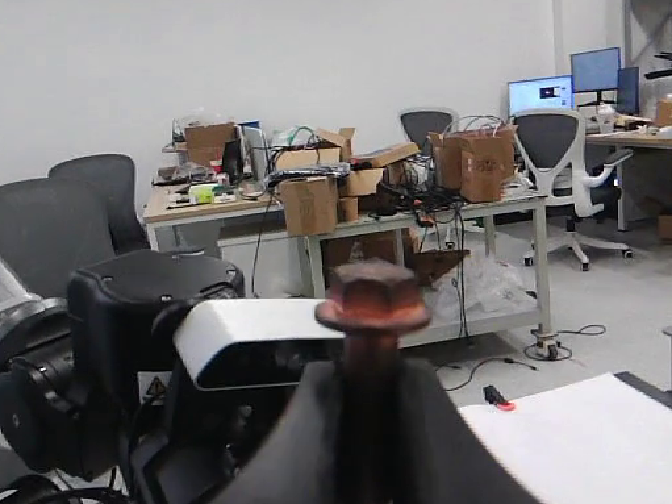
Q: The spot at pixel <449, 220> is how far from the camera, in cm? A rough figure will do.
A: approximately 285 cm
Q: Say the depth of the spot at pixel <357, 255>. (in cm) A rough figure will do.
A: approximately 326 cm
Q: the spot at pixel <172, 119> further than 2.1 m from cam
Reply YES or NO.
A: YES
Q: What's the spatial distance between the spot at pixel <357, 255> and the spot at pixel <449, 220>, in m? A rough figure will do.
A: approximately 0.60 m
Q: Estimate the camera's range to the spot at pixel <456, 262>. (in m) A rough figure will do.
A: approximately 3.22 m
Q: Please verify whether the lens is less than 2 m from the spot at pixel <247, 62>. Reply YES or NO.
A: NO
